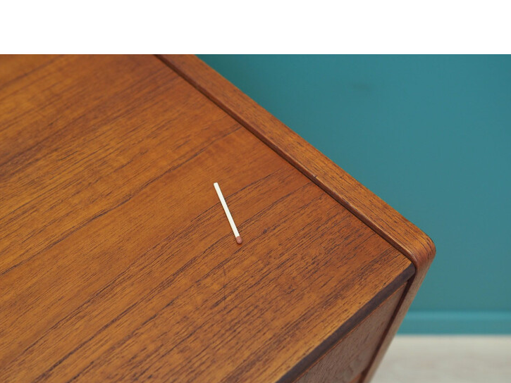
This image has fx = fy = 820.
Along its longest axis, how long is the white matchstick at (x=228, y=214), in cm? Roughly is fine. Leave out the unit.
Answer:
4
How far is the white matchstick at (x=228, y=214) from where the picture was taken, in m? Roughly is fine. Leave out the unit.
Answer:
0.53
